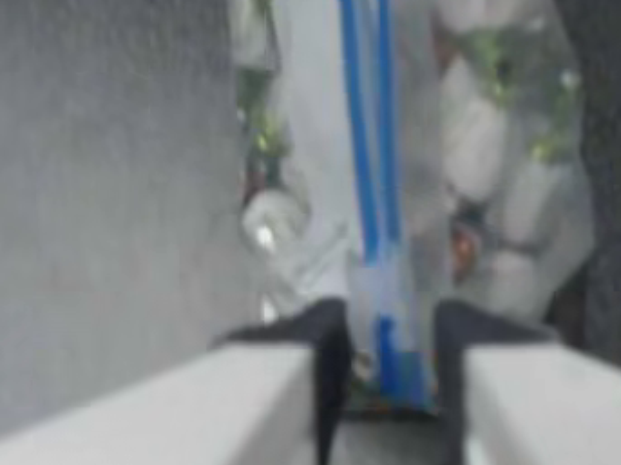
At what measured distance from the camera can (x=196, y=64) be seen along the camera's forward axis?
31.5cm

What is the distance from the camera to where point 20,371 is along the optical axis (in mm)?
292

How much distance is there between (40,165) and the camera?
30.8 cm

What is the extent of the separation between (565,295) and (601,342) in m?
0.015

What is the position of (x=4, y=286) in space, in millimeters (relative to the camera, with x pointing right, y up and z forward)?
(-78, -14, 299)

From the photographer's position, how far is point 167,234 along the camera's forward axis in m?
0.302

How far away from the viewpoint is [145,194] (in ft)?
1.000

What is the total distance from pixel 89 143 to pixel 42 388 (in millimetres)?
66

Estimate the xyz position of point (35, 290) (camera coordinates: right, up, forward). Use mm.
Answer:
(-70, -15, 298)

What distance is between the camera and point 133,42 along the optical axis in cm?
31.8

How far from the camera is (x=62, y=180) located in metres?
0.307

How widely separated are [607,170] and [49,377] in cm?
15.3

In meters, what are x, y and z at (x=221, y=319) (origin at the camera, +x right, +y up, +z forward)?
(-0.022, -0.022, 0.295)

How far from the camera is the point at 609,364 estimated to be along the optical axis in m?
0.287

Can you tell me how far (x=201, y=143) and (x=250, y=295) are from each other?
4.4 cm

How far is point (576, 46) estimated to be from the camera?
313 mm
